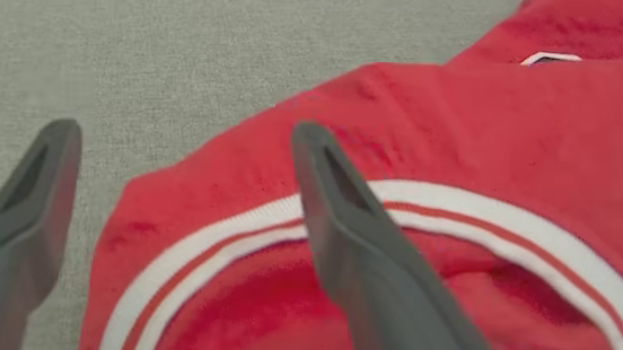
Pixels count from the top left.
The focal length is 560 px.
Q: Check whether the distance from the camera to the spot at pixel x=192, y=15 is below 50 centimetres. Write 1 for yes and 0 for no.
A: 1
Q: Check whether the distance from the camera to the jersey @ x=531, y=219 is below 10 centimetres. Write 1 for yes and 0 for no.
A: 0
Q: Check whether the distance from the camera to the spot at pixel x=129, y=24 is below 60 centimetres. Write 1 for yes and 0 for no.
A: 1
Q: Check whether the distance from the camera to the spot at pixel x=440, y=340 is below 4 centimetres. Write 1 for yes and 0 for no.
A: 0
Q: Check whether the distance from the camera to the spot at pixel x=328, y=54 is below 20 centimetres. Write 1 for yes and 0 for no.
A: 0
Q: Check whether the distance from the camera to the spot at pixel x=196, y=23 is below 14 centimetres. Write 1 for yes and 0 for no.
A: 0
